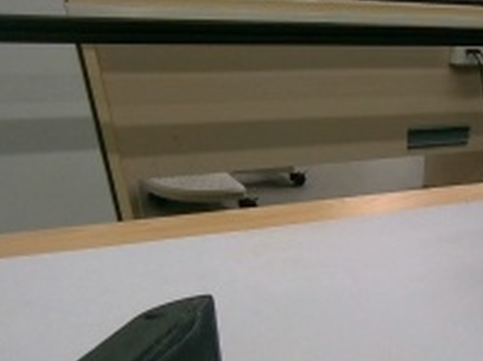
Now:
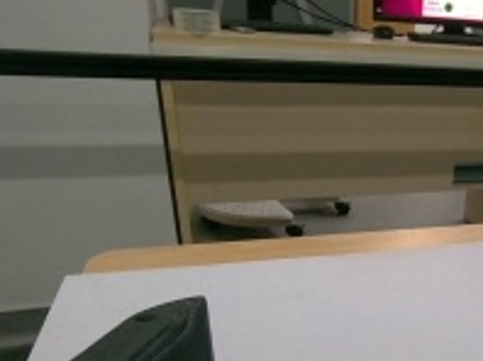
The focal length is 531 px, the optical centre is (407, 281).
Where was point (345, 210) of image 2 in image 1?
[300, 181]
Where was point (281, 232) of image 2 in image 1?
[233, 206]
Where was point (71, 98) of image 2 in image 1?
out of view
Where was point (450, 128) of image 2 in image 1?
[401, 90]
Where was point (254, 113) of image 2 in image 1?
[190, 80]
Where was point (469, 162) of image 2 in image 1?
[423, 126]
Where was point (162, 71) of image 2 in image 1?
[75, 35]
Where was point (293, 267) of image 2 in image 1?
[198, 245]
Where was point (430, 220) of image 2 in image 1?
[389, 188]
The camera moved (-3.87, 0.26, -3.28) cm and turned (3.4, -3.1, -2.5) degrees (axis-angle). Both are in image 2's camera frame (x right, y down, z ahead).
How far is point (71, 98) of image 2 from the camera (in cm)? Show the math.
Match in image 1: out of view, so can't triangulate
Estimated depth ≈ 115.1 cm
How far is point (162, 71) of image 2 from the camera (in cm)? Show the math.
Match in image 1: (75, 35)
Lens distortion: small
With the camera's turn undone = (75, 35) rotated by (-3.4, 3.1, 2.5) degrees = (131, 66)
Parallax in x = 131 - 162 = -31 px
Pixels from centre = 131 - 407 = -276 px
Depth = (focal length * move right - pixels from centre * move ahead) / parallax = (531 * (-3.87) - (-276) * (-3.28)) / (-31) = (-2054.97 - 905.28) / (-31) = -2960.25 / (-31) = 95.5 cm
